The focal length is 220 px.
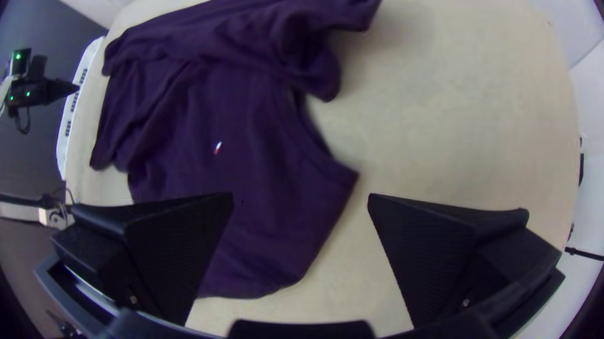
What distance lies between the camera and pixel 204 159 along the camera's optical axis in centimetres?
19.8

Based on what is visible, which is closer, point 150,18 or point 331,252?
point 331,252

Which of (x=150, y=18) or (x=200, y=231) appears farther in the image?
(x=150, y=18)

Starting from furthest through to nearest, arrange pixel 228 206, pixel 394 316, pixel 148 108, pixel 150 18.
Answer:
pixel 150 18 → pixel 148 108 → pixel 394 316 → pixel 228 206

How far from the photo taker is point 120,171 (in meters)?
0.269

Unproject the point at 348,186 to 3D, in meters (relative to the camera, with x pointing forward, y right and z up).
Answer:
(0.173, 0.038, -0.035)

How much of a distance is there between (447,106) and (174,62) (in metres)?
0.326

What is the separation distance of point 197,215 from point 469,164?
0.204 meters

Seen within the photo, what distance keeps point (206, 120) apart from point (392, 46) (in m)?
0.201

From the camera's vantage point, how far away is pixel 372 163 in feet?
0.574

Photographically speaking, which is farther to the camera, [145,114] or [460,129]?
[145,114]

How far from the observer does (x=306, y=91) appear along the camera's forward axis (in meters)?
0.198

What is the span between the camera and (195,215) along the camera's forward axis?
2.76 inches

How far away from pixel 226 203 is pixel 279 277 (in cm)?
12.4

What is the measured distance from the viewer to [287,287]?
0.571 ft

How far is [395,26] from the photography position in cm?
18.8

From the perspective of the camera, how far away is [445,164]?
15.7 cm

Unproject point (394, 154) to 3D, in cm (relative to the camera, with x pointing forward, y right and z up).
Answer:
(17.1, 7.8, -0.9)

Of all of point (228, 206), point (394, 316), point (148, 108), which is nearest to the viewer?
point (228, 206)

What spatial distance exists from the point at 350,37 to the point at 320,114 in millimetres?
89

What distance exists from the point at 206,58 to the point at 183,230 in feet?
0.709

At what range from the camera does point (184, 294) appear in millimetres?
57

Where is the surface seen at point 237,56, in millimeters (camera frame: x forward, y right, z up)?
(209, -69, 93)
